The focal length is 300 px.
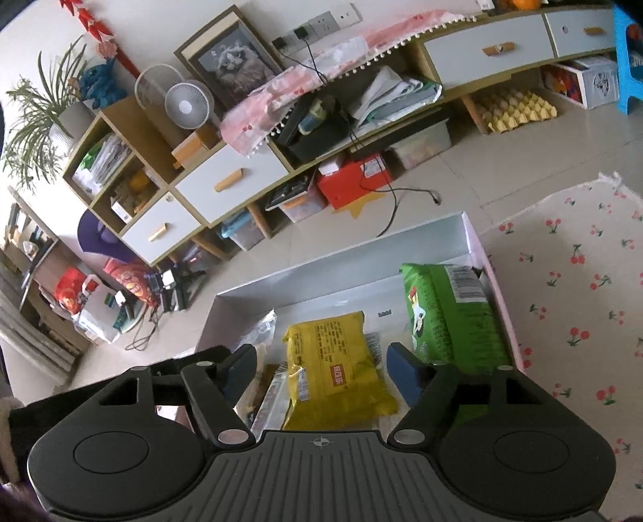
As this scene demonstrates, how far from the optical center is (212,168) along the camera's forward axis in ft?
2.877

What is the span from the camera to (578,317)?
0.463 feet

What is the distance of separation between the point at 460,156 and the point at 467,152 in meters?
0.031

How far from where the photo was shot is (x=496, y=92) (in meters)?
0.837

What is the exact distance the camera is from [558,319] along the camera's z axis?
15.1 cm

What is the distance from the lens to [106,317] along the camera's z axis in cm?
141.8

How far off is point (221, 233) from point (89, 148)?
26.06 inches

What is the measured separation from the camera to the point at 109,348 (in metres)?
1.492

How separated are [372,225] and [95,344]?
2120 millimetres

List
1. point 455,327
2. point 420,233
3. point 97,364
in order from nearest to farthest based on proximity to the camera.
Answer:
point 455,327
point 420,233
point 97,364

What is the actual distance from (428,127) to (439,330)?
0.862 m

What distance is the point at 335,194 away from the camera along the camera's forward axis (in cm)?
95.5

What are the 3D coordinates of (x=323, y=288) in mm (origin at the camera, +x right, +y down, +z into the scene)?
(1, 10, 270)

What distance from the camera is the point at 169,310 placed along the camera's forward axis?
122.8 centimetres

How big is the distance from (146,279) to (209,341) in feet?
4.109

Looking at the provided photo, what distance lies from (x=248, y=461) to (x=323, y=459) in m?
0.014

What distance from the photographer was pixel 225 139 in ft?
2.666

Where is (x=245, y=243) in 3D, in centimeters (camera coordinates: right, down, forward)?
(-30.0, -13.0, 114.6)

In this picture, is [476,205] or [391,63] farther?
[391,63]

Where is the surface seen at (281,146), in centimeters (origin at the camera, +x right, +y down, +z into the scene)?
(-12.5, -39.9, 85.3)

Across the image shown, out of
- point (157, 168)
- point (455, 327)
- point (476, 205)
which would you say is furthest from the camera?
point (157, 168)

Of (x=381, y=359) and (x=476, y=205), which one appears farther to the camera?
(x=476, y=205)

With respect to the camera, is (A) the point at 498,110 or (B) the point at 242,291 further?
(A) the point at 498,110
